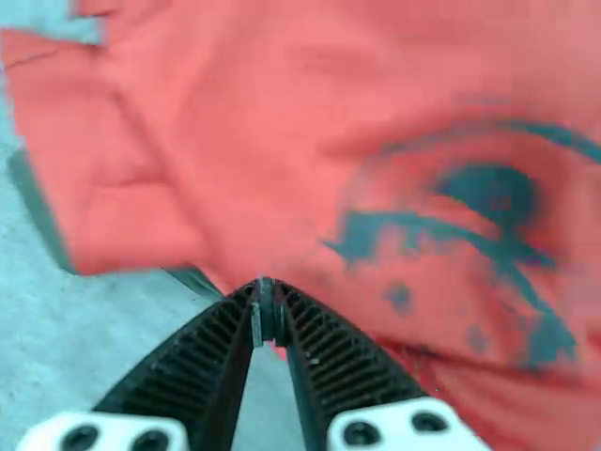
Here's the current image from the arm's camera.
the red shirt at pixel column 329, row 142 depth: 0.167 m
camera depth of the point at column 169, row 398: 0.082 m
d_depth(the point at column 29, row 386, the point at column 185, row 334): 0.084 m
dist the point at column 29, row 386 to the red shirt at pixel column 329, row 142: 0.163 m
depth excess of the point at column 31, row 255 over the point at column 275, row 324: 0.058 m
